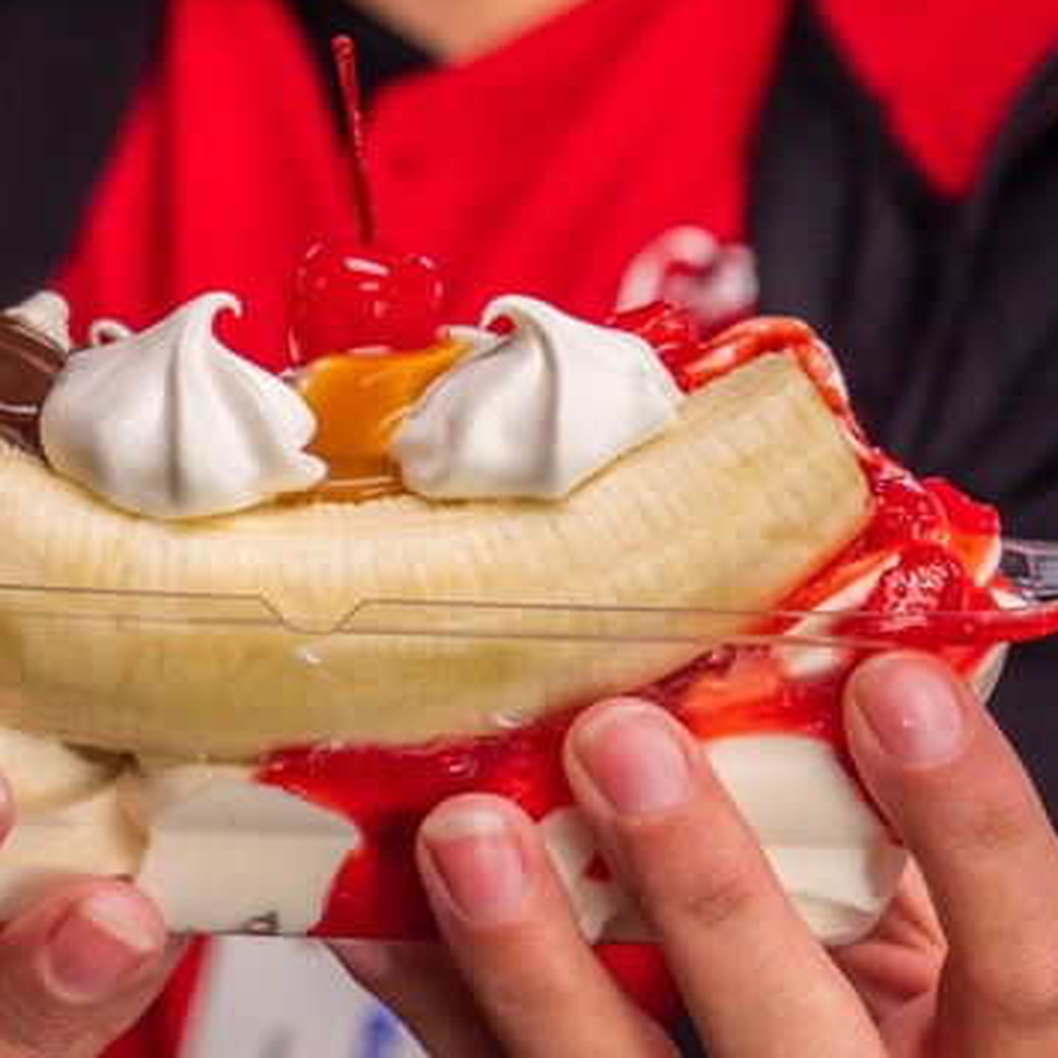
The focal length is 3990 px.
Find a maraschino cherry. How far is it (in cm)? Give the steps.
Pixel: (362, 269)
Edges: (347, 40), (368, 350)
Apparent span = √((368 − 347)² + (350 − 40)²) = 311 px
Real span ≈ 4.0 cm
Depth = focal length × real span / apparent span = 3990 × 4.0 / 311 = 51.3 cm
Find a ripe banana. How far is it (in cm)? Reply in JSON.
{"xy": [195, 648], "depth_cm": 48.5}
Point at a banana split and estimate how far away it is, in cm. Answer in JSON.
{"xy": [278, 591], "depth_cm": 48.6}
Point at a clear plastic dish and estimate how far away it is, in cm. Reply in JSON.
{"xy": [233, 809], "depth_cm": 49.8}
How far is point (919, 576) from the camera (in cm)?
50.1
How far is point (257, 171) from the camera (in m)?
0.763
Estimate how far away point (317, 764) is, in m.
0.496
